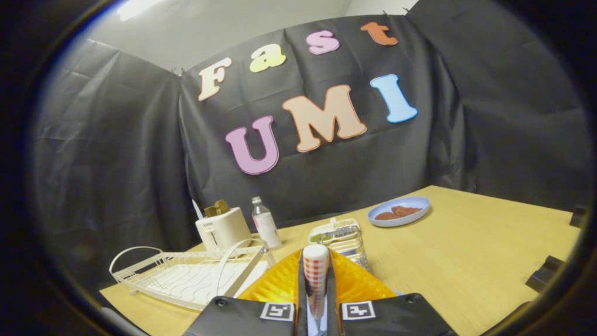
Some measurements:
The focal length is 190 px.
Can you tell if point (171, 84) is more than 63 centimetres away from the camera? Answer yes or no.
Yes.
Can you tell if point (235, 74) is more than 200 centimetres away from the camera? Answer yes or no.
No.
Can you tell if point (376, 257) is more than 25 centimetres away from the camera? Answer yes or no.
Yes.
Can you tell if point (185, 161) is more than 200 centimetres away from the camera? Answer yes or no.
No.
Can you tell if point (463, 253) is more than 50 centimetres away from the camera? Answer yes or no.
No.
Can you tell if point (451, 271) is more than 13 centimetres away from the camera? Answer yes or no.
Yes.
